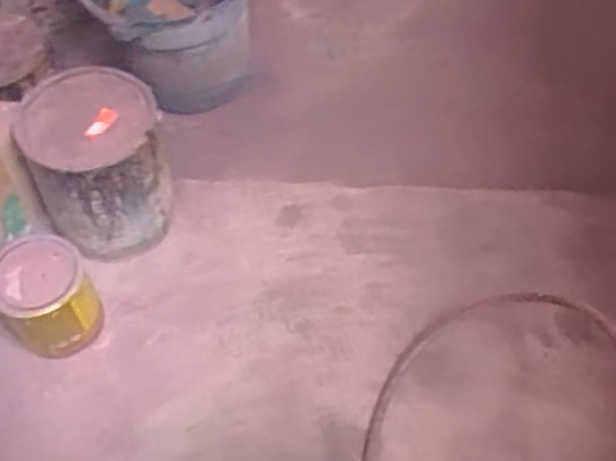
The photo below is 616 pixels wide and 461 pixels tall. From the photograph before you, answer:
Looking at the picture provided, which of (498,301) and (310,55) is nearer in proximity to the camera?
(498,301)

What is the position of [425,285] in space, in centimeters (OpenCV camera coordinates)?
(15.5, 7.3, 95.6)

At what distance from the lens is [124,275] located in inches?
36.61

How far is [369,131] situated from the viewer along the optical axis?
47.74 inches

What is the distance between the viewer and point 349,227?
3.300ft

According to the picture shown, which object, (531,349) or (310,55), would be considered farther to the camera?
(310,55)

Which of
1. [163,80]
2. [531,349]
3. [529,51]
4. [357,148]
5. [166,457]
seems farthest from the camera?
[529,51]

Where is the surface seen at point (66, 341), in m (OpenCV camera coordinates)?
(-0.271, 0.124, 0.828)

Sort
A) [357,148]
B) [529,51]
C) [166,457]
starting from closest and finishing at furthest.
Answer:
[166,457] → [357,148] → [529,51]

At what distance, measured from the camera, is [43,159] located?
0.775 meters

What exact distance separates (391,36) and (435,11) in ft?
0.407

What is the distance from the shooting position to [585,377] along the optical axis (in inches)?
36.23

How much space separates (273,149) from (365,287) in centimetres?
33.4

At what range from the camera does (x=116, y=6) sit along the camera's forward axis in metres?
1.059

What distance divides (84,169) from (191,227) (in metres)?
0.221

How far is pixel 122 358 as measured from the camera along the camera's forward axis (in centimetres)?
88.3

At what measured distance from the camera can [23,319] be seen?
2.537 ft

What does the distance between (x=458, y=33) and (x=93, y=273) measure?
821 millimetres

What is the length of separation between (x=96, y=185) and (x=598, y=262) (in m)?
0.664

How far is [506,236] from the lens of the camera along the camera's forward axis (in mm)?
1004

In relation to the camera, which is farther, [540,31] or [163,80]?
[540,31]

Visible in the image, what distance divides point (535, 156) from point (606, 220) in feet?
0.940

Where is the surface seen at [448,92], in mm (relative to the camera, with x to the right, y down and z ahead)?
(254, -250, 1301)
